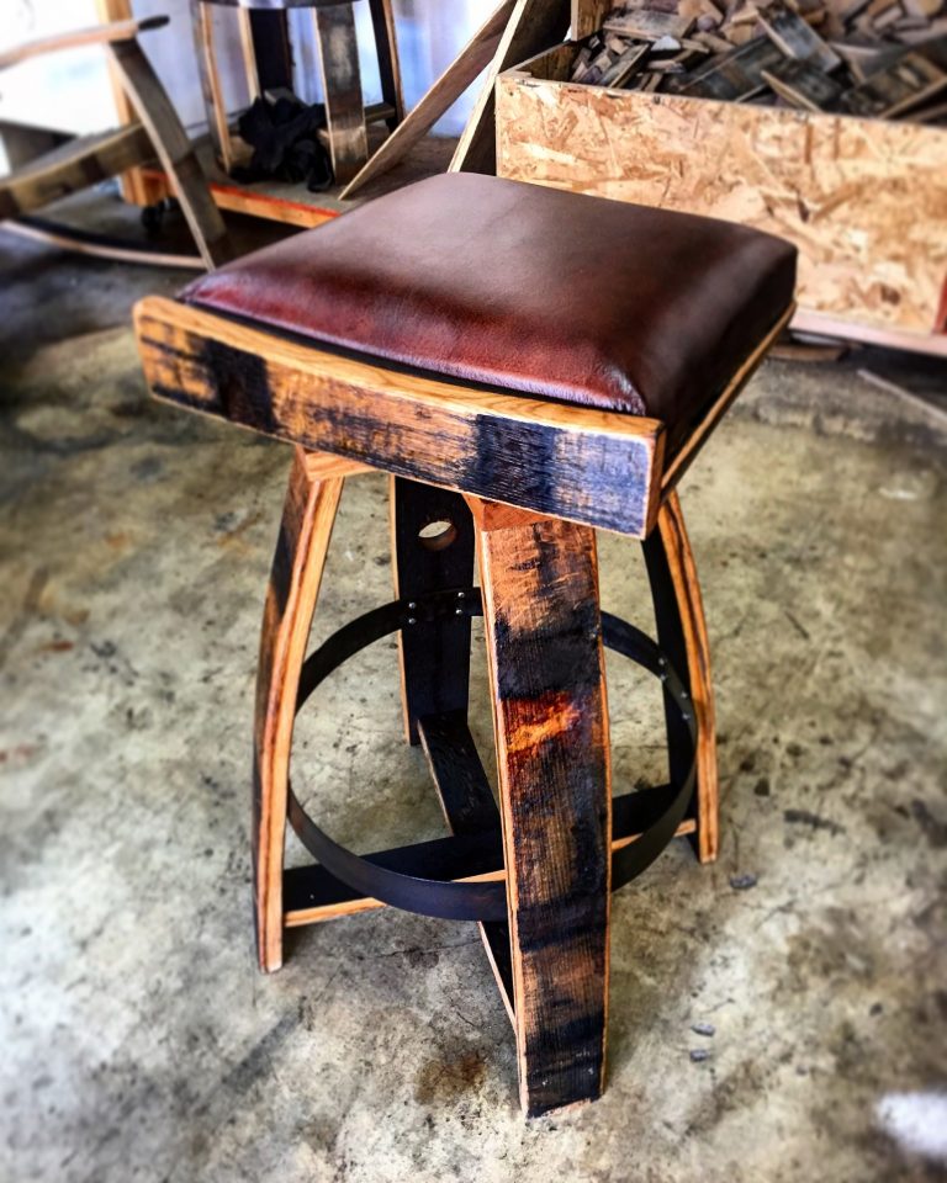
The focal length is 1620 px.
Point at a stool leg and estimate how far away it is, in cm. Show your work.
Pixel: (550, 791)
Endpoints: (535, 520), (570, 1102)
Size in the image = sqrt((570 - 535)^2 + (1102 - 520)^2) = 583 px
True size ≈ 49.8 cm
Distance from the camera = focal length * true size / size in the image = 1620 * 49.8 / 583 = 138.4 cm
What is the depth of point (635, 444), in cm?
111.8
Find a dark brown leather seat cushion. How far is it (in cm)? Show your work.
Pixel: (528, 292)
Endpoints: (188, 287), (779, 312)
Size in the image = sqrt((779 - 188)^2 + (312 - 287)^2) = 592 px
True size ≈ 46.0 cm
Distance from the camera = focal length * true size / size in the image = 1620 * 46.0 / 592 = 125.9 cm
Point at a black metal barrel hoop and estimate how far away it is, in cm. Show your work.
Pixel: (488, 843)
Endpoints: (292, 799), (696, 739)
Size in the image = sqrt((696 - 292)^2 + (799 - 739)^2) = 408 px
True size ≈ 39.7 cm
Distance from the camera = focal length * true size / size in the image = 1620 * 39.7 / 408 = 157.6 cm
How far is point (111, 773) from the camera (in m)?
2.017
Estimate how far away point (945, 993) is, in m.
1.702
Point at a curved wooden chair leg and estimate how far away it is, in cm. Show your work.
Pixel: (286, 677)
Endpoints: (260, 965), (312, 455)
Size in the image = sqrt((312 - 260)^2 + (965 - 455)^2) = 513 px
True size ≈ 47.6 cm
Distance from the camera = focal length * true size / size in the image = 1620 * 47.6 / 513 = 150.3 cm
